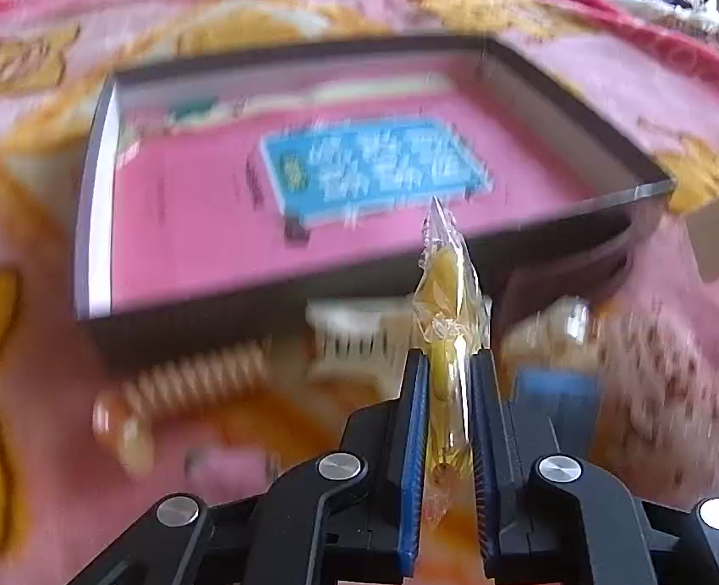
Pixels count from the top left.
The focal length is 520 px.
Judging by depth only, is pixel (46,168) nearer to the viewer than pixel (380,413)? no
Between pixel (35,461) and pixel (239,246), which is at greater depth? pixel (239,246)
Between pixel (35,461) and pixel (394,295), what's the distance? 0.166 m
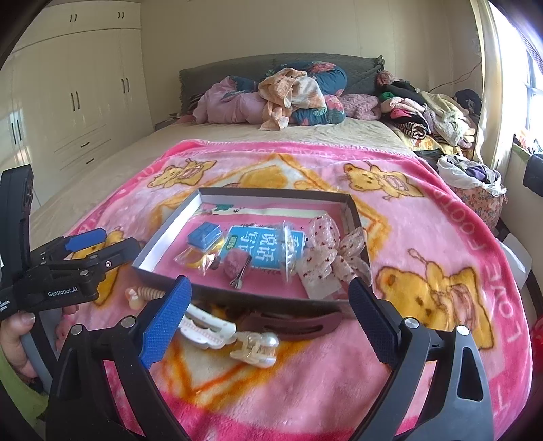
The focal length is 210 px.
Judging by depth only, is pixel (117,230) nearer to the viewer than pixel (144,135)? yes
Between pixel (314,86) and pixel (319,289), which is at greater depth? pixel (314,86)
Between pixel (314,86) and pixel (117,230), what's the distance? 1.185 m
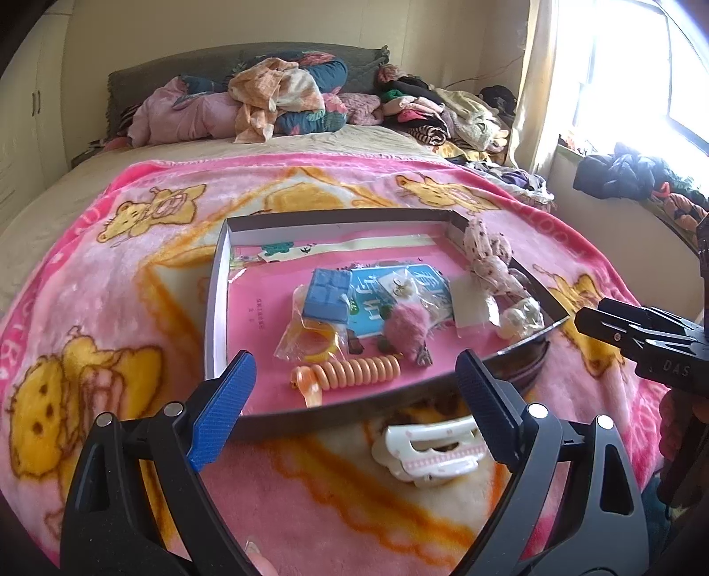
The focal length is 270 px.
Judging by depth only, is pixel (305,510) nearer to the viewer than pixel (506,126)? yes
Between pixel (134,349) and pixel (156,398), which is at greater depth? pixel (134,349)
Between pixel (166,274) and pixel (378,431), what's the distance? 0.251 m
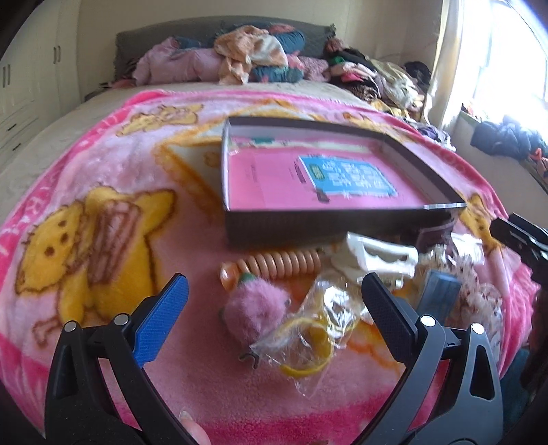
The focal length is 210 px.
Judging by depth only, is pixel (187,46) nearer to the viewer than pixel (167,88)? no
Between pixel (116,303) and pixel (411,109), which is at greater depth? pixel (411,109)
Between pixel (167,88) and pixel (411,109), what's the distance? 1.786 m
